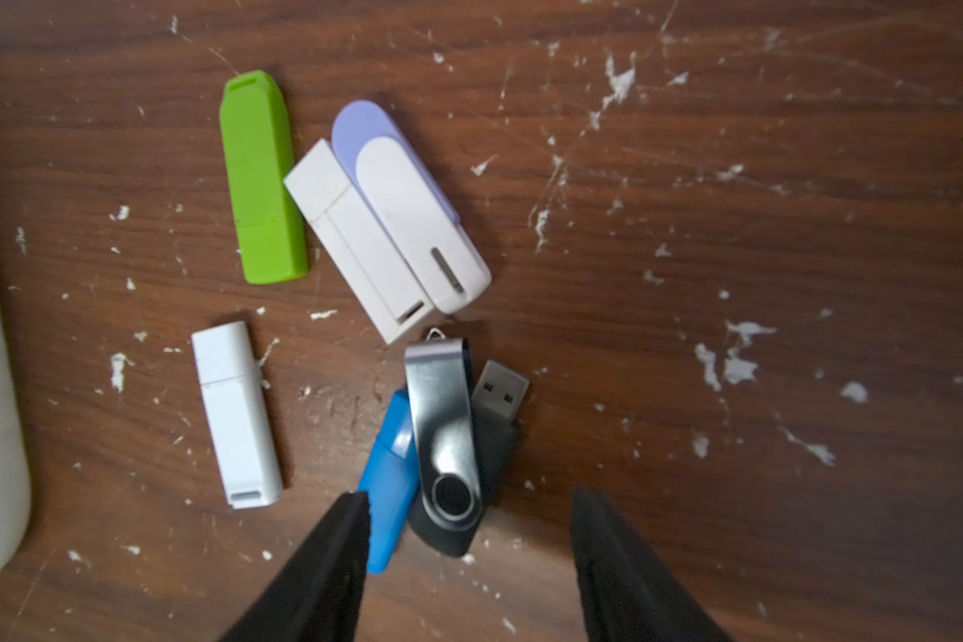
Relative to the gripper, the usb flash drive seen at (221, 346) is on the left.
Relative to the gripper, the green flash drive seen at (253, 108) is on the left.
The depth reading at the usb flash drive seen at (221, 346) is 5.2 inches.
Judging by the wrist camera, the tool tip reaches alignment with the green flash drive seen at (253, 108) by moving up.
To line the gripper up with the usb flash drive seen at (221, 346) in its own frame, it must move 0.6 inches up.
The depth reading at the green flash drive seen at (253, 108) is 4.8 inches.
